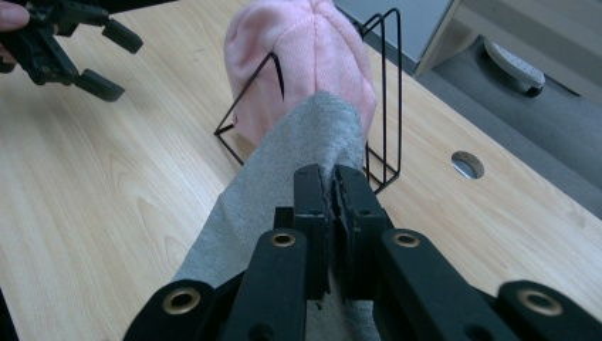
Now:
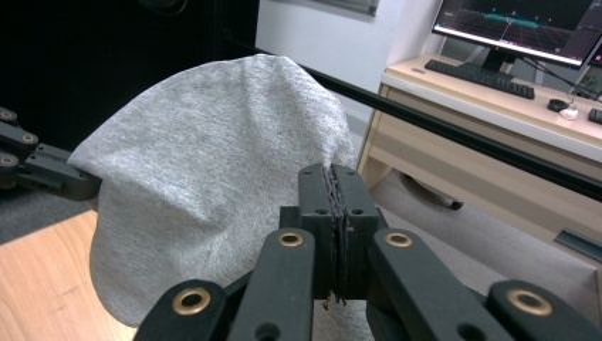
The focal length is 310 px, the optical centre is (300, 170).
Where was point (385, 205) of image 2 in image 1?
[453, 81]
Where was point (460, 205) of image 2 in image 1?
[539, 91]
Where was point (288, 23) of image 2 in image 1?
out of view
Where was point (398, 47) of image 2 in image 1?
out of view
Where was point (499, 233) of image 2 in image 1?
[572, 126]
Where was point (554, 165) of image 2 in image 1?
out of view
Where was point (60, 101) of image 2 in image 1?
out of view
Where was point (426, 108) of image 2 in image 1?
out of view
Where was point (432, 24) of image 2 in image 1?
out of view
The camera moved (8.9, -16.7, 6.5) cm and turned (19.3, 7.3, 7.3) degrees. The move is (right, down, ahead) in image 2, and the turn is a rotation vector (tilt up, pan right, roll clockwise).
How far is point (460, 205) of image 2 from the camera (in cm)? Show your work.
In image 1: (539, 91)
Lens distortion: small
With the camera's turn undone = (539, 91) rotated by (-19.3, -7.3, -7.3) degrees = (470, 175)
Shift in y = 175 - 205 = -30 px
Pixels from centre = 175 - 170 = 5 px
Depth = (focal length · move down - pixels from centre · move ahead) / shift = (310 · (-16.7) - 5 · 6.5) / (-30) = (-5177 - 32.5) / (-30) = -5209.5 / (-30) = 173.7 cm
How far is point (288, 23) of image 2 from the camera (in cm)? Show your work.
In image 1: out of view, so can't triangulate
Estimated depth ≈ 140.9 cm
